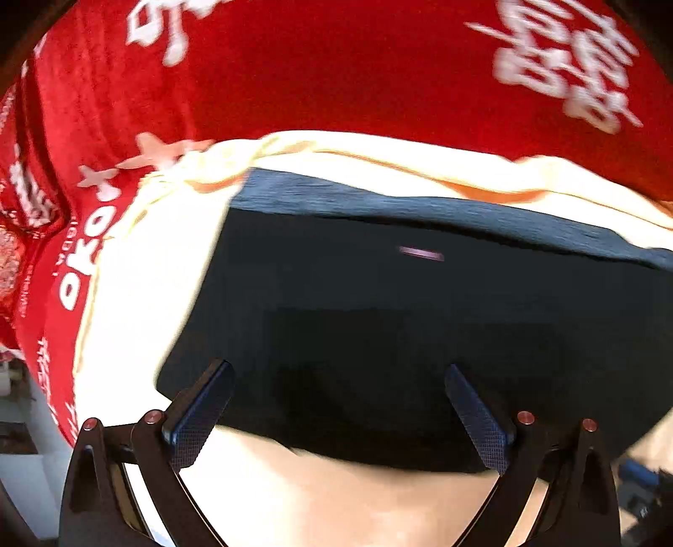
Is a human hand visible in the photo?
No, there is no human hand visible in the photo.
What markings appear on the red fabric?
The red fabric bears white lettering and characters.
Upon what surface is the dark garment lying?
A cream-coloured cloth
Is the red blanket @ <295, 76> further away from the camera than point <339, 132>? Answer yes or no.
no
Is the distance from the camera to the cream sheet @ <135, 295> smaller than the distance from the camera to the dark navy pants @ <400, 316>? Answer yes or no.
no
